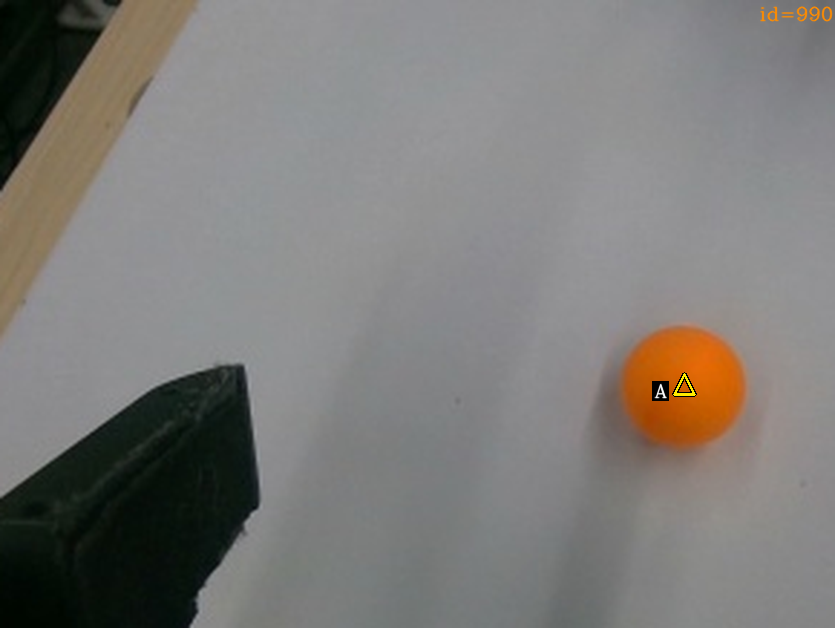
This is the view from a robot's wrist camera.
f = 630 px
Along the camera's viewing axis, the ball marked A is 8 in out.
